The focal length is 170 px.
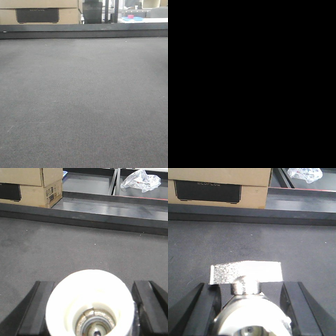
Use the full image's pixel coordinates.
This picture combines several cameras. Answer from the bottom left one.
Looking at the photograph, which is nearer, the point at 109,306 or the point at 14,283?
the point at 109,306

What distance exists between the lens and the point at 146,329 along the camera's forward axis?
79 millimetres

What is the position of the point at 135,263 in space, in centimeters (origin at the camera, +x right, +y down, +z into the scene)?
(19.3, 4.4, 64.0)

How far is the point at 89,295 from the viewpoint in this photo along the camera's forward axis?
0.113 m

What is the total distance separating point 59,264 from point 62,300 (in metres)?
0.550

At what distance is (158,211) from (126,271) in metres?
0.499

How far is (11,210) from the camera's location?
860 mm

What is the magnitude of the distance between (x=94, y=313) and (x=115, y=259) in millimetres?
561

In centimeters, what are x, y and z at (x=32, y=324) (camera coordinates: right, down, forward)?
(-2.2, 3.2, 7.9)

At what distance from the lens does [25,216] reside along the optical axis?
2.858 feet

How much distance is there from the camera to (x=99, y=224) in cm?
81.8

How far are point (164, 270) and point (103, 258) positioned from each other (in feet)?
0.738

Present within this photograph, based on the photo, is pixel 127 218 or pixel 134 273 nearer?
pixel 134 273

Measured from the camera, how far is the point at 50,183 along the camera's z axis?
81.9cm

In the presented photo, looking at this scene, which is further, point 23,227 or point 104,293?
point 23,227

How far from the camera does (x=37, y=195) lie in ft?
2.616

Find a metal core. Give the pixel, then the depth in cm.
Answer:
(91, 314), 10.8 cm

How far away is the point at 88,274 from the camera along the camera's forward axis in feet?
0.379

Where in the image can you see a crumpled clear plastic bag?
[141,180]
